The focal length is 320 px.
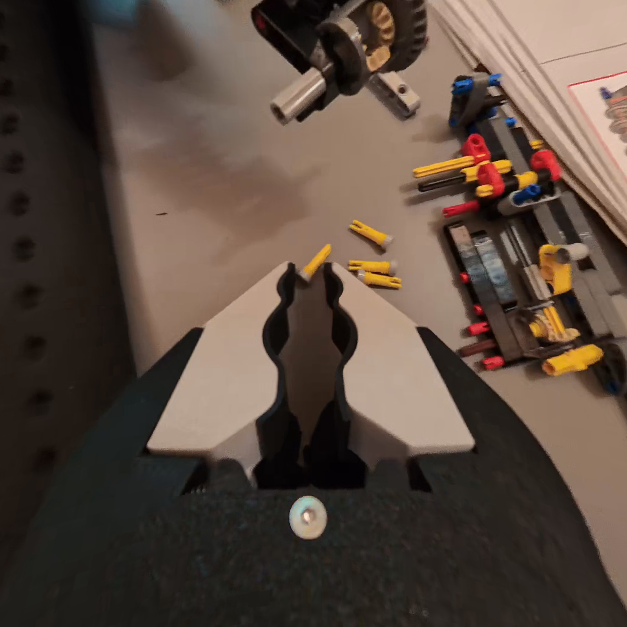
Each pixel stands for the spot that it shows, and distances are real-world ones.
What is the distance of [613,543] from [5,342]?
0.850 feet

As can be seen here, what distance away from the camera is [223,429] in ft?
0.224

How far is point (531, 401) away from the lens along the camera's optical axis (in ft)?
0.469

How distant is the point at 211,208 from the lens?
0.524 ft

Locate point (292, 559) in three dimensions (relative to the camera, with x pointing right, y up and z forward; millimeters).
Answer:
(-3, -35, 47)

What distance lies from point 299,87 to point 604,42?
203 millimetres

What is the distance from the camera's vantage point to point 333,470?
0.138 meters

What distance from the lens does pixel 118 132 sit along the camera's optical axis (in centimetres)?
16.7

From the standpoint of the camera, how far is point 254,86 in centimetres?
17.2

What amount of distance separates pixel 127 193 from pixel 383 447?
0.171 m

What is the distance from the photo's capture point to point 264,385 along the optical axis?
0.078m

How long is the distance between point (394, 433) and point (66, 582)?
5.6 cm

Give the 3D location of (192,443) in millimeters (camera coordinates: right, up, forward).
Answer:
(-25, -26, 65)

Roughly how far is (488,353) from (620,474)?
0.072m

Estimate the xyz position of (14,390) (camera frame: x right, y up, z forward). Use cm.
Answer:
(-11.6, -2.9, 12.4)

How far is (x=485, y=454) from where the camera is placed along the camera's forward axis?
63mm

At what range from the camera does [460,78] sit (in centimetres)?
14.6
